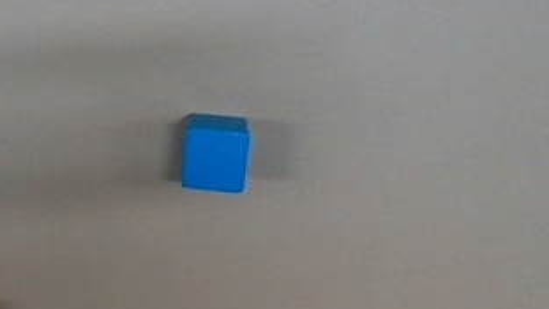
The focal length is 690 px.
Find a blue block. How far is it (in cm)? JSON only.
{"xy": [216, 142], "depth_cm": 52.7}
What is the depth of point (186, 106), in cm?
56.8
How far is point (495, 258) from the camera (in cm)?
60.2
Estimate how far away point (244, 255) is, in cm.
60.5
